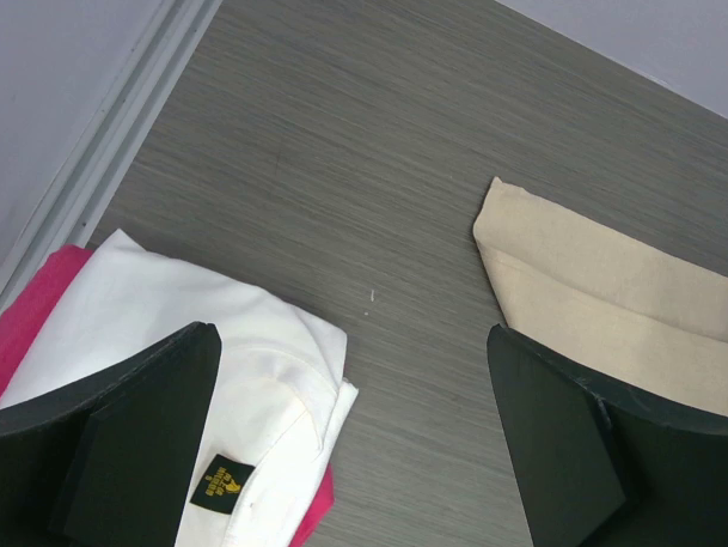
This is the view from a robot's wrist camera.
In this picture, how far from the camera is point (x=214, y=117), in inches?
17.2 inches
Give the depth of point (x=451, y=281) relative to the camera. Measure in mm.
450 millimetres
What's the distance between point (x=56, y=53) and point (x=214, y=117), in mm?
129 millimetres
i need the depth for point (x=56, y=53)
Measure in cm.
37.5 centimetres
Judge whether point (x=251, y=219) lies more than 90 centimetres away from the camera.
no
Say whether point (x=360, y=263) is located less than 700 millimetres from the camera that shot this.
yes
